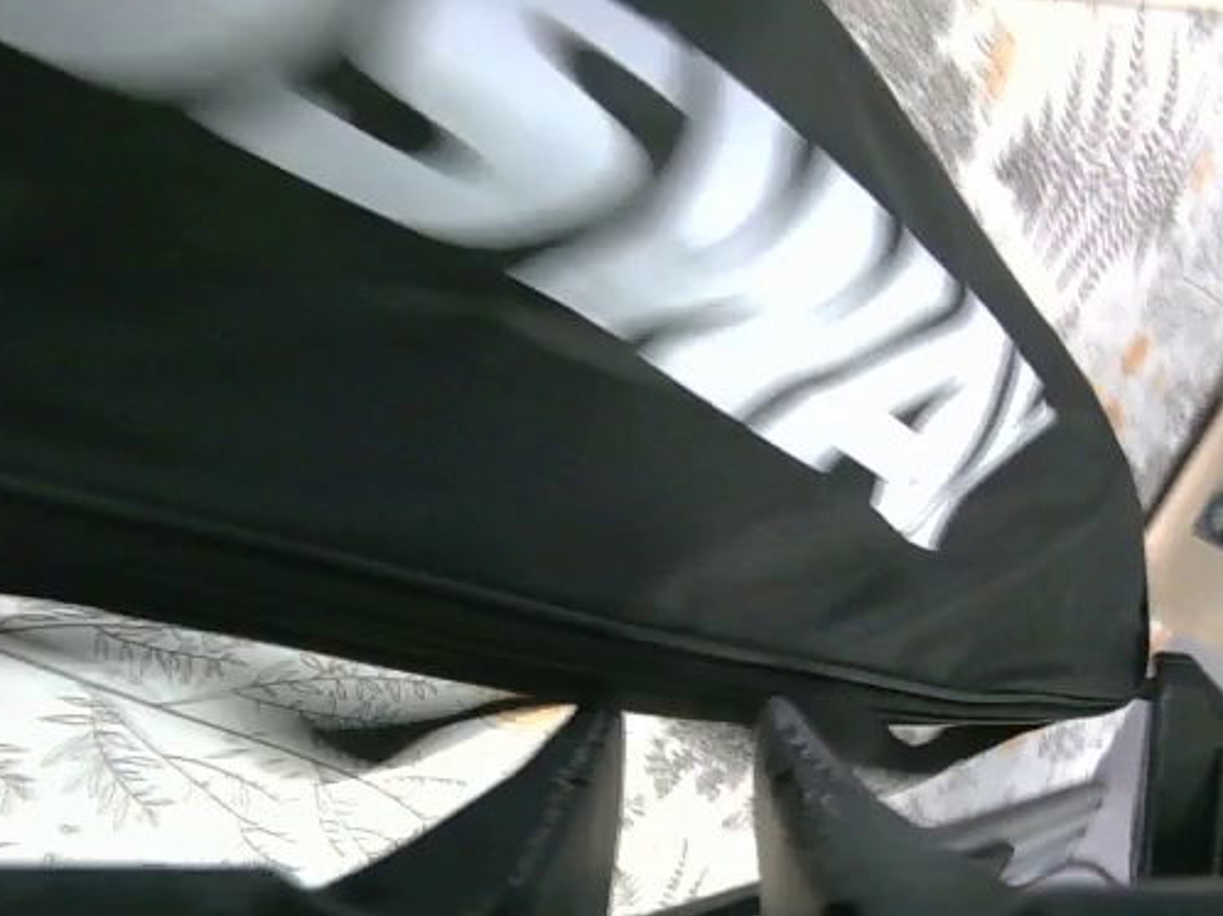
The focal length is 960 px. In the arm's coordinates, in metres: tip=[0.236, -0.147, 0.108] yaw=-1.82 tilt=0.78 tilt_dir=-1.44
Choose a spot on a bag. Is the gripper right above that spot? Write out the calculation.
Bag: pixel (558, 347)
Going straight down, the gripper lands at: (380, 488)
Error right in the image ≈ 0.024 m
Error up in the image ≈ 0.036 m
Image right, in the arm's axes = (cos(yaw), sin(yaw)) = (cos(-1.82), sin(-1.82)) = (-0.247, -0.969)
Image up, in the arm's axes = (-sin(yaw), cos(yaw)) = (0.969, -0.247)
Move = error right × image right + error up × image up = 0.024 × (-0.247, -0.969) + 0.036 × (0.969, -0.247) = (0.029, -0.032) m
New position = tip + move = (0.236, -0.147) + (0.029, -0.032) = (0.265, -0.179) m
Length of the move = √(0.029² + (-0.032)²) = 0.043 m
Lined up (within 0.02 m)? 0.043 ≥ 0.02, so no
